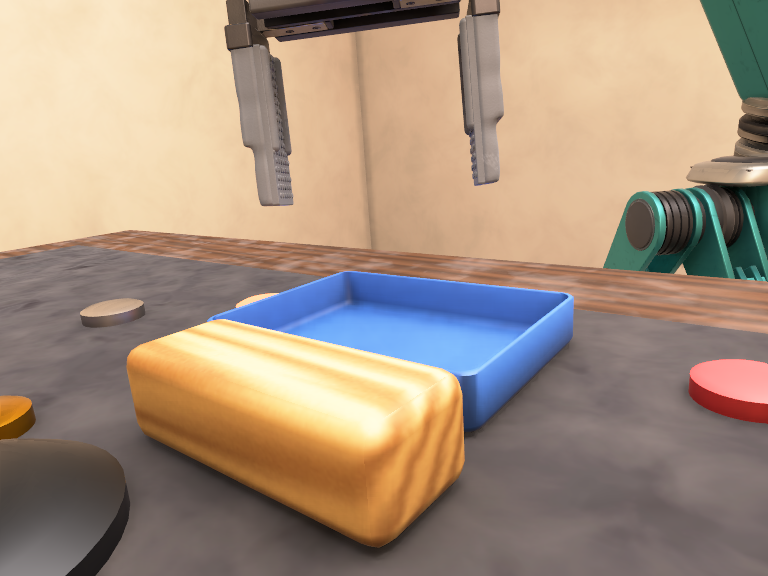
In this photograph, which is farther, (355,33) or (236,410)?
(355,33)

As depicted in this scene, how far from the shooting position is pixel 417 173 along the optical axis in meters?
2.20

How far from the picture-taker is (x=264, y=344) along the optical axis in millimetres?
210

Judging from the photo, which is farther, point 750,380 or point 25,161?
point 25,161

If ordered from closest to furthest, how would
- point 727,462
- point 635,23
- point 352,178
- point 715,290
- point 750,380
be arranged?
1. point 727,462
2. point 750,380
3. point 715,290
4. point 635,23
5. point 352,178

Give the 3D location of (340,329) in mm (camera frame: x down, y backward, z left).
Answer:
(25, -337, 26)

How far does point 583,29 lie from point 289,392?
1849 millimetres

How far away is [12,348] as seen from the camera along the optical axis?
0.35 metres

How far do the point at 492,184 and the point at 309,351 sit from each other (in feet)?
6.23

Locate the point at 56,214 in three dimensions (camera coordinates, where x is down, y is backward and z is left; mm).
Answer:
(-188, -1428, 838)

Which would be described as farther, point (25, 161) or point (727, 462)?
point (25, 161)

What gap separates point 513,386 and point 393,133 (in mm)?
2092

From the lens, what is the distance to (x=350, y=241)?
7.631 feet

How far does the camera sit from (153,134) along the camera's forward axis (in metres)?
1.61

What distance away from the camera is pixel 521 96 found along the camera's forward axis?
186.7 cm

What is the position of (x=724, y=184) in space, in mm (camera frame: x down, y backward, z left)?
(-125, -676, -412)

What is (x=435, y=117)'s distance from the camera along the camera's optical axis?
208.7 cm

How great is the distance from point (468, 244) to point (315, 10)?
75.27 inches

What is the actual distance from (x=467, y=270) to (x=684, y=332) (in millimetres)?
220

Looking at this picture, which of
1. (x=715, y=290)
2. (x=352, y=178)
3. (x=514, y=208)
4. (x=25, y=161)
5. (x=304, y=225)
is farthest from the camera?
(x=352, y=178)

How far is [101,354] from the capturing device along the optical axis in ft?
1.09

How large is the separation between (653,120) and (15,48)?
169.6 centimetres

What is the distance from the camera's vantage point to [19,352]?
1.132 feet
